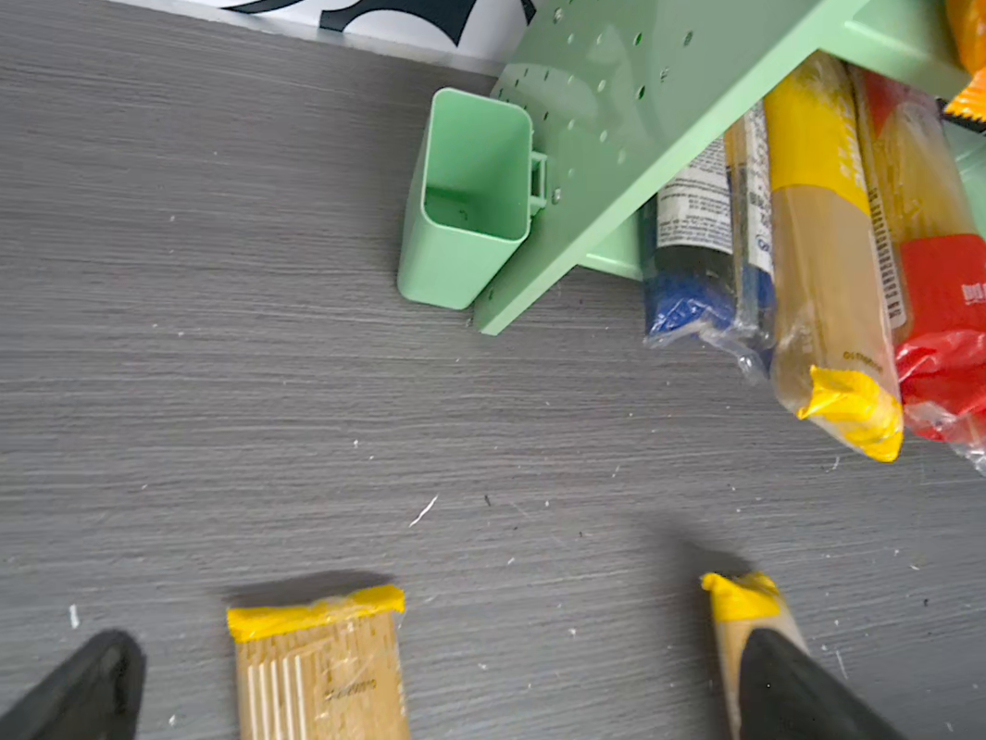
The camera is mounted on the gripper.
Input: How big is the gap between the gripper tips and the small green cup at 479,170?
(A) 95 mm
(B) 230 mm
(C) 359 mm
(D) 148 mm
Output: C
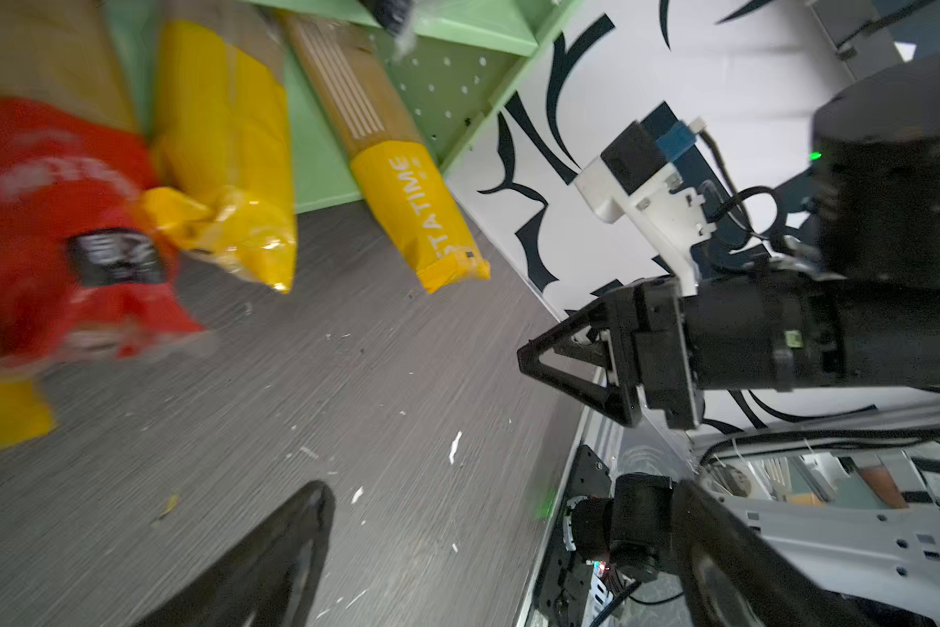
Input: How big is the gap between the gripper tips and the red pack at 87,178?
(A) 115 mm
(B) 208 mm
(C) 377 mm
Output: B
